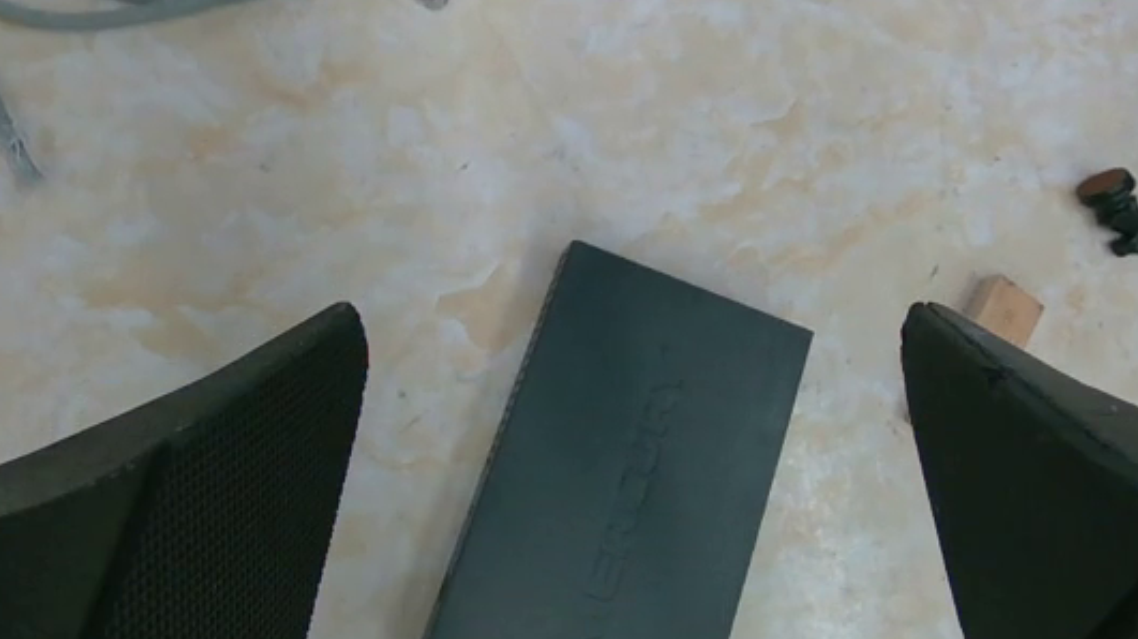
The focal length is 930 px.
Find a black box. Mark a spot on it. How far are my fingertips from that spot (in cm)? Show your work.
Where the fingertips would meet: at (634, 329), depth: about 14.9 cm
Black box: at (577, 635), depth: about 31.3 cm
Ahead = object depth - fingertip depth = 31.3 - 14.9 = 16.4 cm
Right of the fingertips: about -1.9 cm
Down from the fingertips: about 12.6 cm
Straight-line distance = sqrt(ahead^2 + right^2 + down^2) = sqrt(16.4^2 + (-1.9)^2 + 12.6^2) = 20.8 cm
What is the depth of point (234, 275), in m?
0.337
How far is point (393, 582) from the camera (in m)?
0.327
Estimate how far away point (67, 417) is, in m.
0.314
